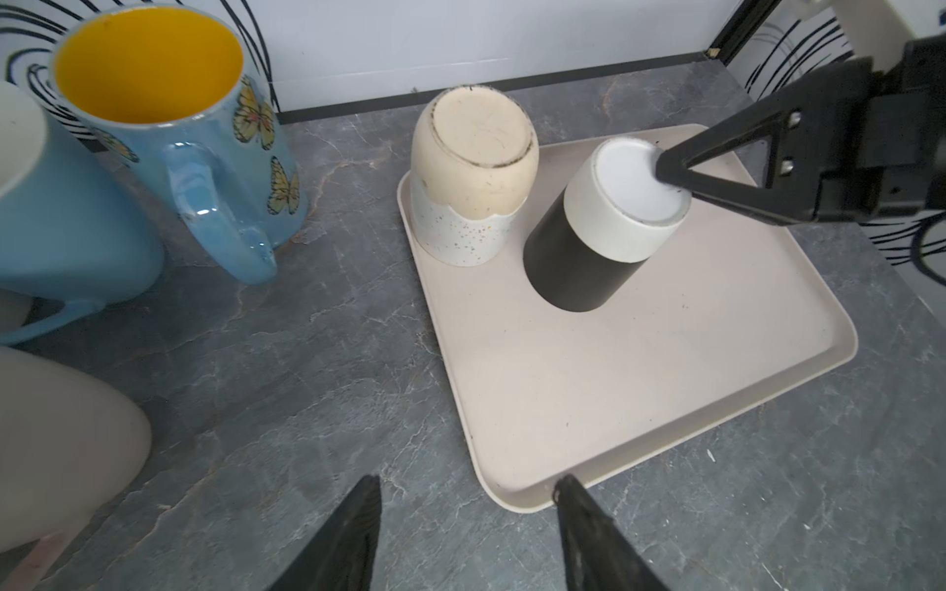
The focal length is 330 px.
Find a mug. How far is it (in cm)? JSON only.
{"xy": [155, 77], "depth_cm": 18.7}
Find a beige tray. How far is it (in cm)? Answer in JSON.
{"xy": [586, 390], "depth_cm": 25.8}
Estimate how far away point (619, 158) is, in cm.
21.4
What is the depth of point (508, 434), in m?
0.237
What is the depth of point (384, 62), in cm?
34.0
